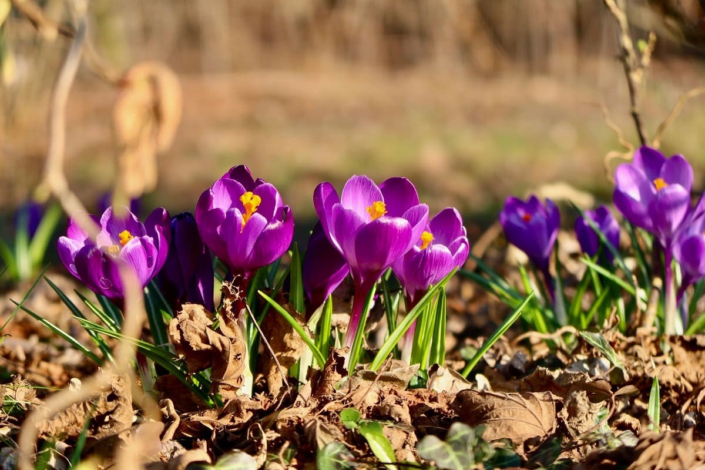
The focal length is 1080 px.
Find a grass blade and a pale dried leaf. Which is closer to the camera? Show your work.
Grass blade: at (496, 335), depth ≈ 50.7 cm
Pale dried leaf: at (508, 413), depth ≈ 46.0 cm
Compare the depths: 46.0 < 50.7
Closer: pale dried leaf
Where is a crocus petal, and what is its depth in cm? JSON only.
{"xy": [321, 267], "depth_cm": 48.6}
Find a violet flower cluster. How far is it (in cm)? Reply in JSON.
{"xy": [267, 235], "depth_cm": 45.7}
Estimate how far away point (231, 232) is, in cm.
45.9
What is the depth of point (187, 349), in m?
0.46
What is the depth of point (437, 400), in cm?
48.3
